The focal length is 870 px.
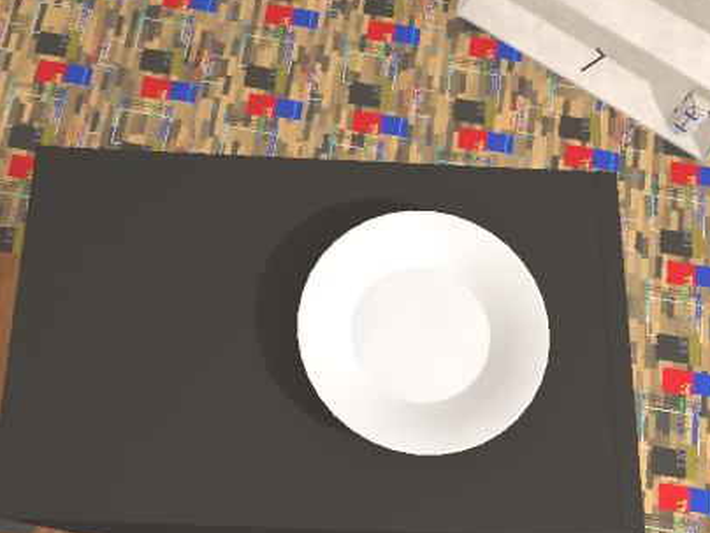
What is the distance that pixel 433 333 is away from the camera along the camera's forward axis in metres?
0.699

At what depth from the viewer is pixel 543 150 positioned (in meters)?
2.364

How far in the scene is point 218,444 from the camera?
65.7cm

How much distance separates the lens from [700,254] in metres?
2.303

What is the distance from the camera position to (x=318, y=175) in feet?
2.429

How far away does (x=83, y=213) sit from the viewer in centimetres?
71.0

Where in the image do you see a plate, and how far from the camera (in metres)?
(422, 333), 0.698 metres

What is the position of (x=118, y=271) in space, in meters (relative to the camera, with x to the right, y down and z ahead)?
(-0.191, 0.004, 0.696)

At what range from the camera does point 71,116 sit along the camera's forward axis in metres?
2.273

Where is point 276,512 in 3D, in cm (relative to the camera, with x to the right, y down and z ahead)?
(-5.9, 18.4, 64.4)

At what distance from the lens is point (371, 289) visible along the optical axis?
0.706 meters
